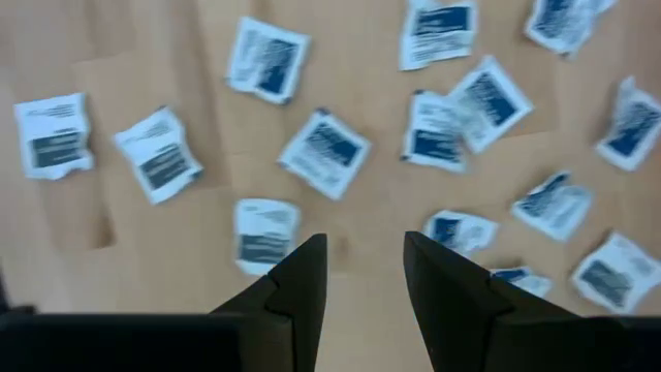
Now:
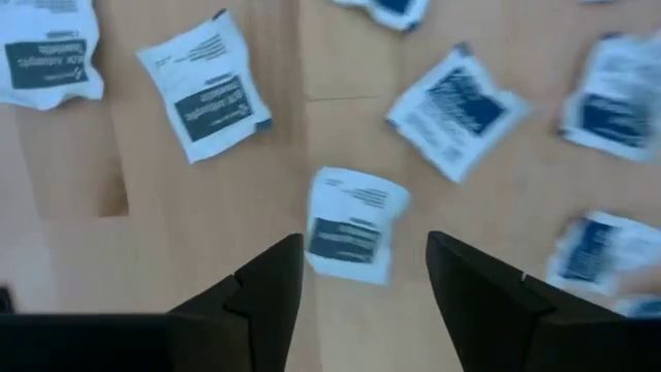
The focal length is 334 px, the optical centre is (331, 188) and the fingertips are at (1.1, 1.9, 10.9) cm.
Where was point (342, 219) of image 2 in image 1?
[260, 234]
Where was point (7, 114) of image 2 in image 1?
[32, 184]
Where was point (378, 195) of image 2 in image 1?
[283, 214]
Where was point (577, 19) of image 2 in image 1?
[397, 82]
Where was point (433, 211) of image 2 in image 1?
[324, 221]
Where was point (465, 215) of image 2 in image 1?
[347, 222]
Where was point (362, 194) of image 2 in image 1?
[271, 215]
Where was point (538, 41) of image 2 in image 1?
[375, 100]
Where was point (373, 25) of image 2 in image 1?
[262, 102]
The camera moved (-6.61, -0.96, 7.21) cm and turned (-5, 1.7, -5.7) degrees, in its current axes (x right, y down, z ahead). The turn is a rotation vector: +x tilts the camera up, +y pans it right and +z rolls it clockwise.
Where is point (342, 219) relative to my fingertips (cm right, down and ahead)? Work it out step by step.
Match in image 1: (260, 234)
Lens distortion: small
With the camera's turn undone = (260, 234) rotated by (5, -1.7, 5.7) degrees = (247, 197)
Shift in x = 247 - 342 = -95 px
Pixels from centre = 247 - 331 = -84 px
Depth = (focal length * move right - pixels from centre * move ahead) / shift = (334 * (-6.61) - (-84) * 7.21) / (-95) = (-2207.74 - (-605.64)) / (-95) = -1602.1 / (-95) = 16.9 cm
Right of the camera = (x - centre x) * depth / focal length = (342 - 331) * 16.9 / 334 = 0.6 cm
Down from the camera = (y - centre y) * depth / focal length = (219 - 188) * 16.9 / 334 = 1.6 cm
From the fingertips = (right, down, depth) - fingertips = (0.6, 1.6, 16.9) - (1.1, 1.9, 10.9) = (-0.5, -0.3, 6.0) cm
Between the fingers? no
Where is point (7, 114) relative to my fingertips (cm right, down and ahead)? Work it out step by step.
Match in image 1: (32, 184)
Lens distortion: small
With the camera's turn undone = (32, 184) rotated by (5, -1.7, 5.7) degrees = (14, 123)
Shift in y = 123 - 114 = 9 px, too small to triangulate
Depth by eye ~ 15.7 cm
Right of the camera ~ -15.4 cm
Down from the camera ~ -3.5 cm
From the fingertips = (right, down, depth) - fingertips = (-15.4, -3.5, 15.7) - (1.1, 1.9, 10.9) = (-16.5, -5.4, 4.8) cm
Between the fingers? no
